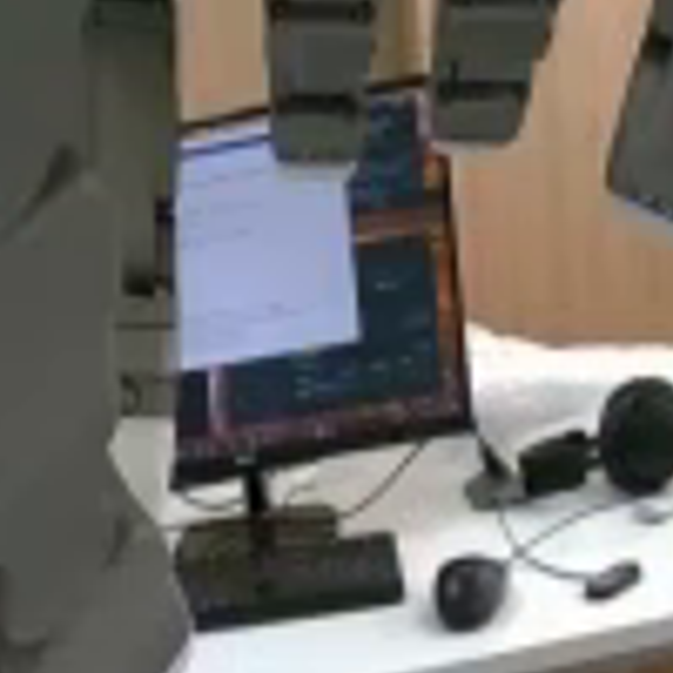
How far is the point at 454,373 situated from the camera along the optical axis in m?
1.089

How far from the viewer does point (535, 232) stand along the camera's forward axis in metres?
2.714

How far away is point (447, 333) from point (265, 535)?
0.911 ft

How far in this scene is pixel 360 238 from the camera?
1099 mm

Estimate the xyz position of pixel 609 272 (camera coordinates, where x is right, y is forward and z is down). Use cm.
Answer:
(78.6, 276.3, -13.4)

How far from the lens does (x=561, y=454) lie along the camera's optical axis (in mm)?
1134

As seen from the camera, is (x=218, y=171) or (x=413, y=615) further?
(x=218, y=171)

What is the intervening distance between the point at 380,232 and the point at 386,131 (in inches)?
3.53

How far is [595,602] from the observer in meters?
0.821

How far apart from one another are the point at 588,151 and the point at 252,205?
73.23 inches

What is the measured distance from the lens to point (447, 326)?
3.588 ft

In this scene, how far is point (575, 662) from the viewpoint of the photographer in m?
0.759

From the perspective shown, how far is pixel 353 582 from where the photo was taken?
0.896 metres

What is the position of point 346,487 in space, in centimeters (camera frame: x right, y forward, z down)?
(1.3, 127.4, 15.9)

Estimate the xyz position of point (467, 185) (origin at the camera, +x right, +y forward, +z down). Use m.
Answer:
(0.364, 2.673, -0.315)

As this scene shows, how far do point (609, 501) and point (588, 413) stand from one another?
14.5 centimetres

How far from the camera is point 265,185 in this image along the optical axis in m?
1.103

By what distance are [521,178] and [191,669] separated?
209.4cm

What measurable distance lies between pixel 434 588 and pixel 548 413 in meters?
0.422
